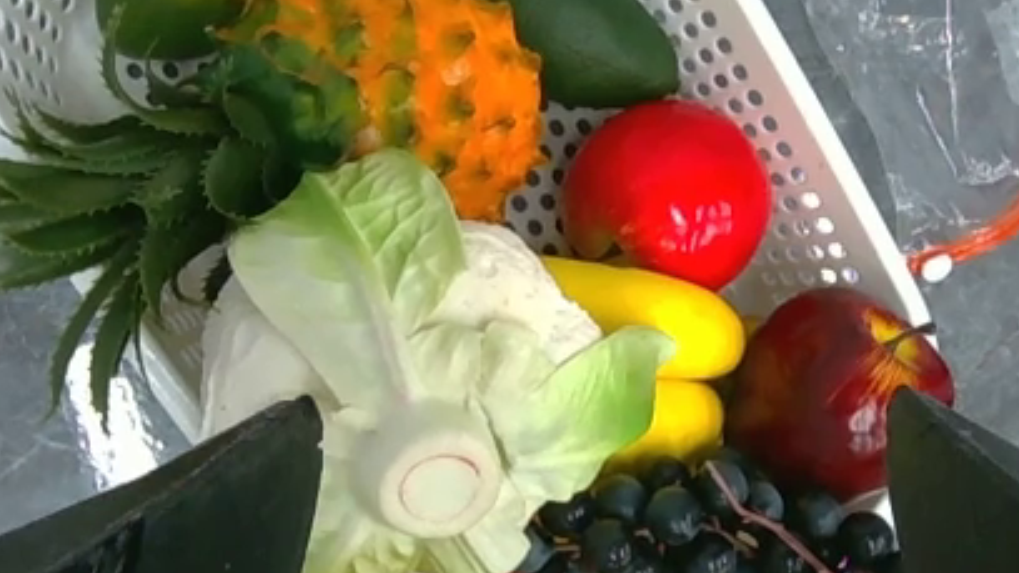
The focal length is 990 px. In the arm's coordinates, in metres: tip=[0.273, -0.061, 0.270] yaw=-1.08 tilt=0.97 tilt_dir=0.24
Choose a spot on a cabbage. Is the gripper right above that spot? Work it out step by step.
Cabbage: pixel (471, 414)
Going straight down, the gripper lands at: (457, 385)
Error right in the image ≈ 0.004 m
Error up in the image ≈ -0.008 m
Image right, in the arm's axes = (cos(yaw), sin(yaw)) = (cos(-1.08), sin(-1.08)) = (0.471, -0.882)
Image up, in the arm's axes = (-sin(yaw), cos(yaw)) = (0.882, 0.471)
Move = error right × image right + error up × image up = 0.004 × (0.471, -0.882) + (-0.008) × (0.882, 0.471) = (-0.005, -0.007) m
New position = tip + move = (0.273, -0.061) + (-0.005, -0.007) = (0.268, -0.068) m
Distance to move = √((-0.005)² + (-0.007)²) = 0.009 m
Lined up (within 0.02 m)? 0.009 < 0.02, so yes
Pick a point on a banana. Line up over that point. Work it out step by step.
Banana: pixel (622, 296)
Going straight down, the gripper lands at: (457, 385)
Error right in the image ≈ 0.070 m
Error up in the image ≈ 0.026 m
Image right, in the arm's axes = (cos(yaw), sin(yaw)) = (cos(-1.08), sin(-1.08)) = (0.471, -0.882)
Image up, in the arm's axes = (-sin(yaw), cos(yaw)) = (0.882, 0.471)
Move = error right × image right + error up × image up = 0.070 × (0.471, -0.882) + 0.026 × (0.882, 0.471) = (0.056, -0.049) m
New position = tip + move = (0.273, -0.061) + (0.056, -0.049) = (0.329, -0.110) m
Distance to move = √(0.056² + (-0.049)²) = 0.074 m
Lined up before moving (within 0.02 m)? 0.074 ≥ 0.02, so no
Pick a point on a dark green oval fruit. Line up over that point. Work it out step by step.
Dark green oval fruit: pixel (604, 51)
Going straight down, the gripper lands at: (457, 385)
Error right in the image ≈ 0.073 m
Error up in the image ≈ 0.120 m
Image right, in the arm's axes = (cos(yaw), sin(yaw)) = (cos(-1.08), sin(-1.08)) = (0.471, -0.882)
Image up, in the arm's axes = (-sin(yaw), cos(yaw)) = (0.882, 0.471)
Move = error right × image right + error up × image up = 0.073 × (0.471, -0.882) + 0.120 × (0.882, 0.471) = (0.140, -0.008) m
New position = tip + move = (0.273, -0.061) + (0.140, -0.008) = (0.413, -0.069) m
Distance to move = √(0.140² + (-0.008)²) = 0.140 m
Lined up before moving (within 0.02 m)? 0.140 ≥ 0.02, so no
